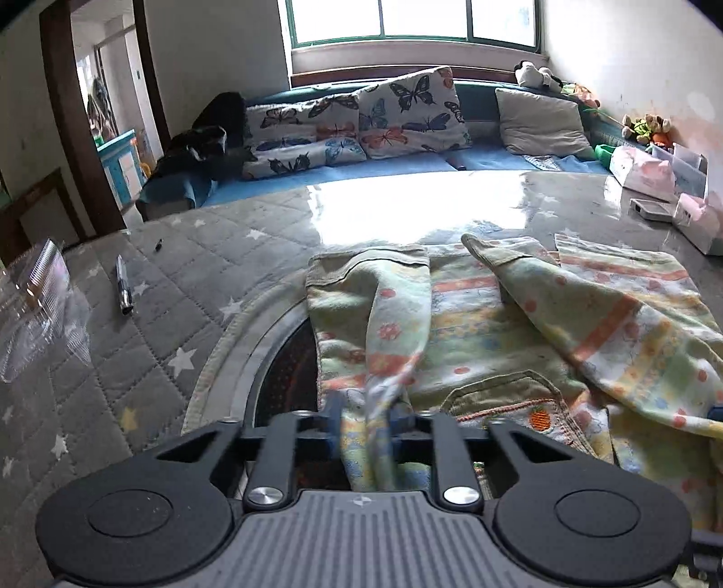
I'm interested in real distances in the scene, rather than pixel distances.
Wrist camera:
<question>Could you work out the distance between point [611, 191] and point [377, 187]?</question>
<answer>~385 mm</answer>
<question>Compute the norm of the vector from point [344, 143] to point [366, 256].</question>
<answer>1485 mm or so.</answer>
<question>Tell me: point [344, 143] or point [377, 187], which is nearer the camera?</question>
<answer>Point [377, 187] is closer to the camera.</answer>
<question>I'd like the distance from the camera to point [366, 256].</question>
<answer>Depth: 269 mm.</answer>
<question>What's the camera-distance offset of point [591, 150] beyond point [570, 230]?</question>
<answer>About 1140 mm further away.</answer>
